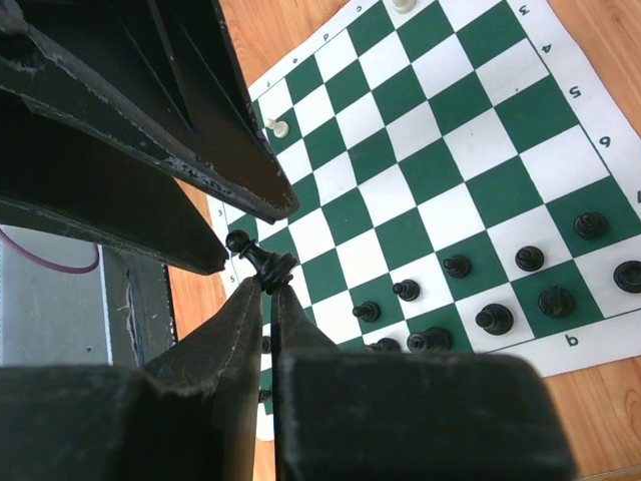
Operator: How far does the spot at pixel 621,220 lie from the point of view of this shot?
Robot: ~255mm
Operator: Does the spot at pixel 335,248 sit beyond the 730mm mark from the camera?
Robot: no
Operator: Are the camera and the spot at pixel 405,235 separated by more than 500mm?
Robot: no
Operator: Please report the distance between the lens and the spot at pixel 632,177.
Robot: ~255mm
